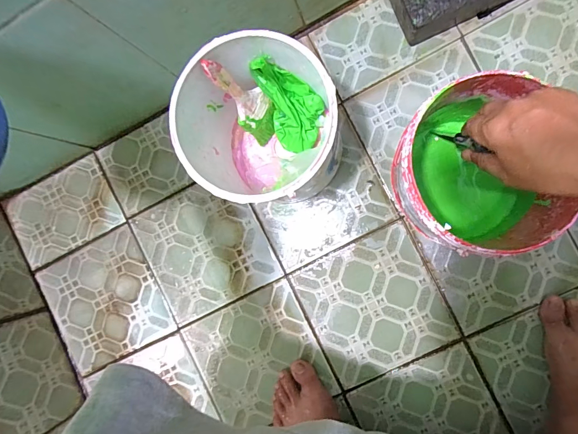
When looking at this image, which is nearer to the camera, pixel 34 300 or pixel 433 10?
pixel 433 10

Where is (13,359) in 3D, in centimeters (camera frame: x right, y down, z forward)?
(-41.5, 21.7, 58.9)

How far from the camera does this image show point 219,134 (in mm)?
532

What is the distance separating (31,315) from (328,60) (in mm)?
648

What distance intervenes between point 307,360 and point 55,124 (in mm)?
519

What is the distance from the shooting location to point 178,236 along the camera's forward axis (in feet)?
2.020

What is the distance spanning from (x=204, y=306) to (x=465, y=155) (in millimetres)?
462

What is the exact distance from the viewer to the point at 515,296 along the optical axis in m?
0.492

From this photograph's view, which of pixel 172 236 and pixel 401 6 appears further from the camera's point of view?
pixel 172 236

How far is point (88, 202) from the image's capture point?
651 mm

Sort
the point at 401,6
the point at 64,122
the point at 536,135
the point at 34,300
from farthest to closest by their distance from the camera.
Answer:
the point at 34,300
the point at 64,122
the point at 401,6
the point at 536,135

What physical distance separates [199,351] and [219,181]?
31.9 cm

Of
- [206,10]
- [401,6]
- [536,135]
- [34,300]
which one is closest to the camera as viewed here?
[536,135]

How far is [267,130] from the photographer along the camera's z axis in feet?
1.800

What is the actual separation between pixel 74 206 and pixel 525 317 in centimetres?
75.7

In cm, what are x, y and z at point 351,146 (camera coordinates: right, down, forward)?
(10.0, -11.0, 54.8)

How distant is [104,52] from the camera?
1.516 feet

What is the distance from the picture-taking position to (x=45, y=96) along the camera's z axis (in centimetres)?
49.1

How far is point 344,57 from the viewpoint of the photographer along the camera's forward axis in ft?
1.808

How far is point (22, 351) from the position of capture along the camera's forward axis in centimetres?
60.5

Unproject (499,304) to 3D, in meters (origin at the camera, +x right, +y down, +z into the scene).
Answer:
(0.315, 0.131, 0.498)

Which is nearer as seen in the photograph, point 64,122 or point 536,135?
point 536,135

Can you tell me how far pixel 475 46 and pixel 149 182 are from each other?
56.7cm
